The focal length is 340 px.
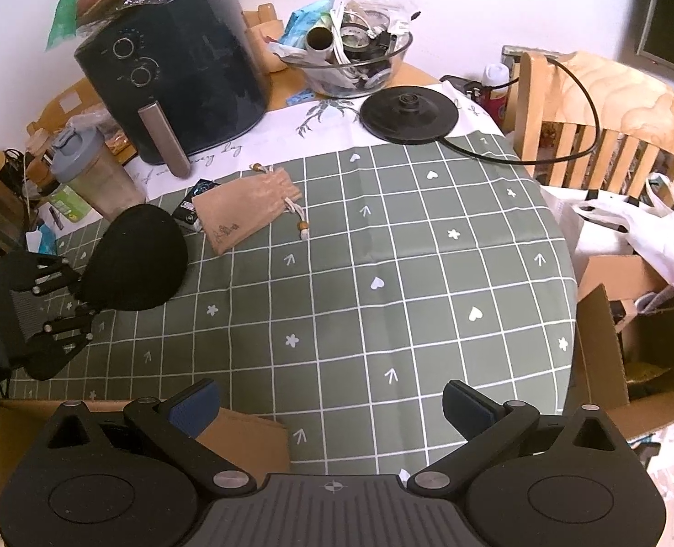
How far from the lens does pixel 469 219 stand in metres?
0.383

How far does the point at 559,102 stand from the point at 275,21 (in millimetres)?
554

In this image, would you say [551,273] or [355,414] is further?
[551,273]

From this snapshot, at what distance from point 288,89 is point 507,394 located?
0.604m

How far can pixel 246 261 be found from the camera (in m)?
0.405

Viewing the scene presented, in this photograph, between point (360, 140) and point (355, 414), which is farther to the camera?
point (360, 140)

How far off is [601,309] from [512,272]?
0.530ft

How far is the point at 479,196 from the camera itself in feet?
1.302

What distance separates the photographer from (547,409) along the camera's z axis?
10.66 inches

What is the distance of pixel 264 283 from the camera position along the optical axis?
1.266 ft

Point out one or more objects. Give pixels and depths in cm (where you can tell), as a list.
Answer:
- dark air fryer [173,74]: 38.3 cm
- wooden chair [602,120]
- lidded shaker bottle [93,175]: 37.1 cm
- tan drawstring pouch [246,207]: 41.3 cm
- green checked tablecloth [383,257]: 37.7 cm

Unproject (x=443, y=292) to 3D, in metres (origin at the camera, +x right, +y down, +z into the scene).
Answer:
(0.111, 0.019, 0.346)

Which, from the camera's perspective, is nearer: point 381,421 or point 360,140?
point 381,421

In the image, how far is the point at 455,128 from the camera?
1.500 feet

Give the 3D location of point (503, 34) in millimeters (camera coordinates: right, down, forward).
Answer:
(415, -613, 629)

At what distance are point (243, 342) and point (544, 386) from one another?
318mm

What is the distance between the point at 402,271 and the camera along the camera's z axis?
1.196 feet

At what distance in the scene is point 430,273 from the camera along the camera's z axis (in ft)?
1.178
